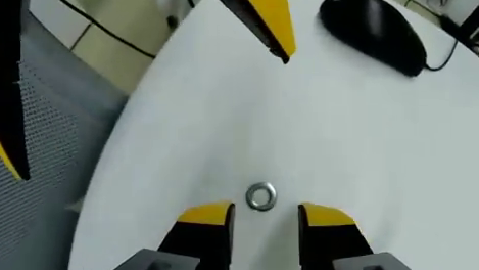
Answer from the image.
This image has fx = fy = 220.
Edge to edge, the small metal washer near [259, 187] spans 19 millimeters.
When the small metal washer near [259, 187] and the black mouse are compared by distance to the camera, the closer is the small metal washer.
